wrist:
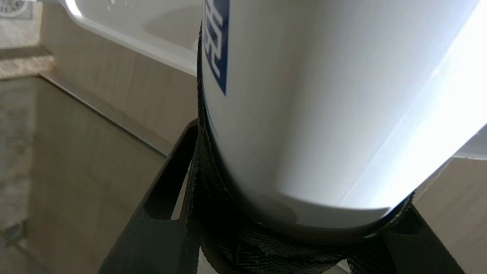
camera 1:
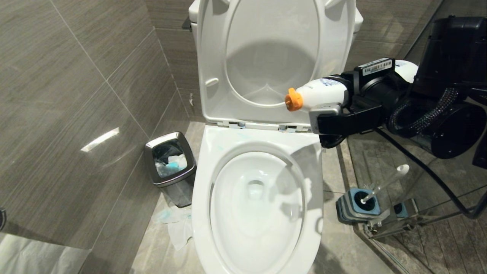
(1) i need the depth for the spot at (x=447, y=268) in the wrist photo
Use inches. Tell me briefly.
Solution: Close to 2.8 in.
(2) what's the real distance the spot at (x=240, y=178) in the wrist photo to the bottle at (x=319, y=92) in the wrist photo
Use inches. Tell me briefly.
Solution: Somewhere around 1.1 in.
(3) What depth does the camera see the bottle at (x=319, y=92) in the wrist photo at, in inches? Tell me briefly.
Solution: Maybe 1.9 in.
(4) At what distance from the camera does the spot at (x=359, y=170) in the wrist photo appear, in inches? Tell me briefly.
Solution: Estimated at 2.3 in.
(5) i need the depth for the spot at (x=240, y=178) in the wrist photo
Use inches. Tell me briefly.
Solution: Close to 2.7 in.
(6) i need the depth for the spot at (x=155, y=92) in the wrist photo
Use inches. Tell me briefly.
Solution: Maybe 26.6 in.
